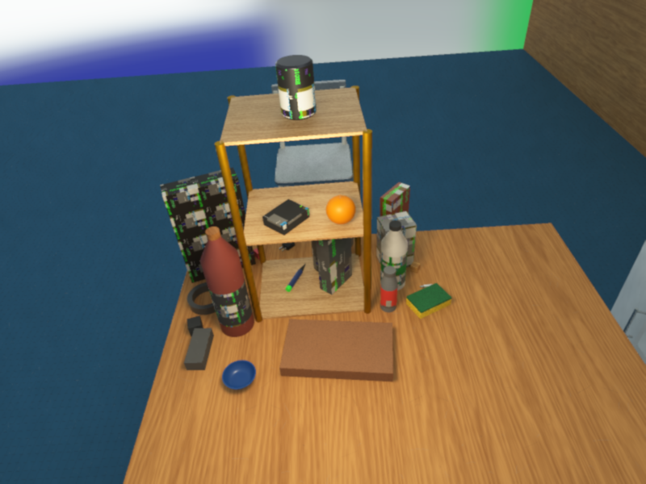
Q: Pixel (236, 105) and pixel (359, 270): which of them is farther from the lens?
(A) pixel (359, 270)
(B) pixel (236, 105)
A: (A) pixel (359, 270)
Q: what depth is the bottle located at (226, 285) at
(A) 1.07m
(B) 1.79m
(C) 5.04m
(D) 3.00m
A: (A) 1.07m
Q: In this picture, how far from the camera is the box located at (338, 350)?
(A) 1.09m
(B) 0.64m
(C) 0.38m
A: (A) 1.09m
Q: Find the depth of pixel (48, 351).
(A) 2.32m
(B) 1.51m
(C) 3.58m
A: (A) 2.32m
Q: For this image, determine the depth of pixel (180, 268).
(A) 4.49m
(B) 2.75m
A: (B) 2.75m
